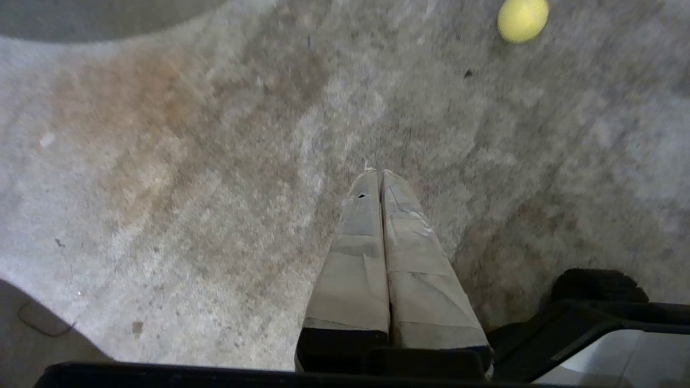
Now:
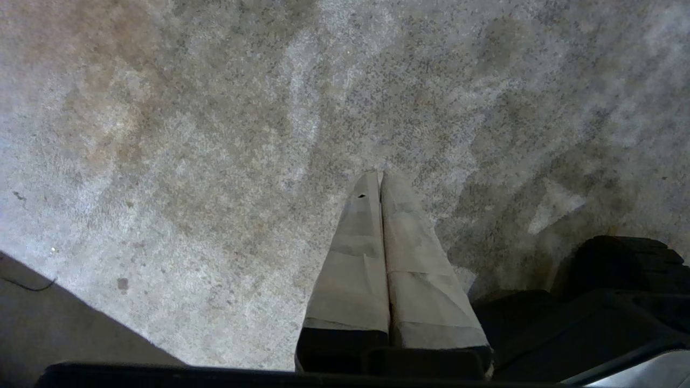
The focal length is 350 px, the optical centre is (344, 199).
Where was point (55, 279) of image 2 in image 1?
[74, 324]
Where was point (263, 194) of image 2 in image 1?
[274, 239]
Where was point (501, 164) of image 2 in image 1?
[476, 210]
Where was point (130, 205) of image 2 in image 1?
[156, 250]
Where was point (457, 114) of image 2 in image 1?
[436, 169]
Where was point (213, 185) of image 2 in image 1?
[231, 231]
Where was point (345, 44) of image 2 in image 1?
[345, 117]
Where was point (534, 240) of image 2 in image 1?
[514, 278]
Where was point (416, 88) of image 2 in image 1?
[402, 149]
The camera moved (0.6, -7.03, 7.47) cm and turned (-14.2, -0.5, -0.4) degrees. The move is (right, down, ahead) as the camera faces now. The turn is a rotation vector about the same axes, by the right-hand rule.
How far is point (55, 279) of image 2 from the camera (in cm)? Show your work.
Match in image 1: (74, 324)
Lens distortion: small
Without the rotation = (74, 324) rotated by (14.2, 0.5, 0.4) degrees = (92, 230)
Disparity in y = 230 − 279 = -49 px
Pixels from centre = 230 − 199 = 31 px
Depth = (focal length × move down − pixels from centre × move ahead) / disparity = (350 × (-7.03) − 31 × 7.47) / (-49) = (-2460.5 − 231.57) / (-49) = -2692.07 / (-49) = 54.9 cm
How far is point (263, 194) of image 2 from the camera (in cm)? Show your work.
Match in image 1: (274, 239)
Lens distortion: small
Without the rotation = (274, 239) rotated by (14.2, 0.5, 0.4) degrees = (277, 151)
Disparity in y = 151 − 194 = -43 px
Pixels from centre = 151 − 199 = -48 px
Depth = (focal length × move down − pixels from centre × move ahead) / disparity = (350 × (-7.03) − (-48) × 7.47) / (-43) = (-2460.5 − (-358.56)) / (-43) = -2101.94 / (-43) = 48.9 cm
